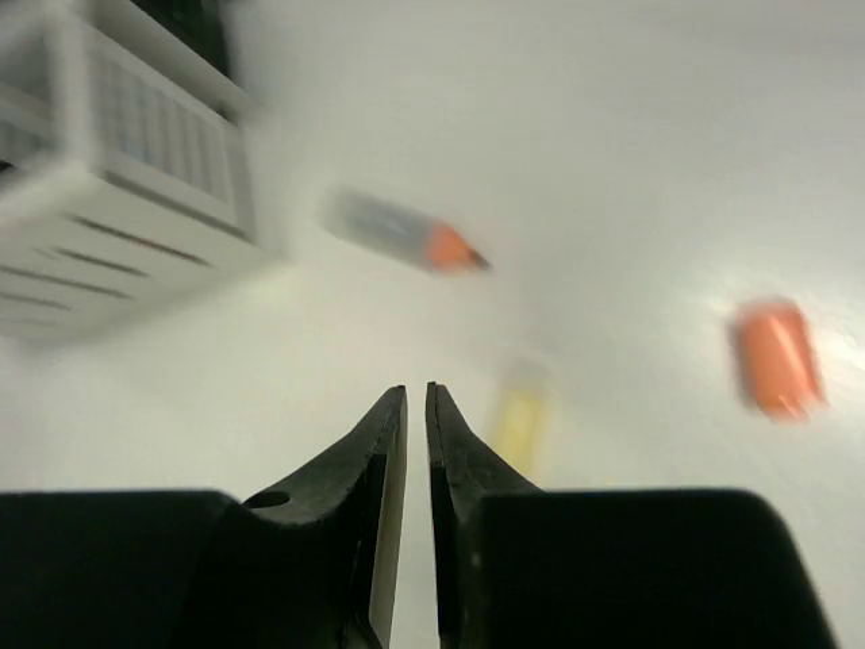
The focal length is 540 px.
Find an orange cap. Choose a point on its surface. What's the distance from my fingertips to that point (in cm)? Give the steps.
Where the fingertips would meet: at (416, 397), depth ≈ 14.9 cm
Orange cap: at (779, 364), depth ≈ 20.7 cm
Ahead = object depth - fingertip depth = 20.7 - 14.9 = 5.8 cm
Right of the fingertips ≈ 14.0 cm
Down from the fingertips ≈ -0.5 cm
Straight-line distance = √(ahead² + right² + down²) = √(5.8² + 14.0² + (-0.5)²) = 15.2 cm
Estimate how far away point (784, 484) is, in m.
0.215
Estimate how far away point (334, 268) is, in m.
0.311
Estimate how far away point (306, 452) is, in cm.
9.6
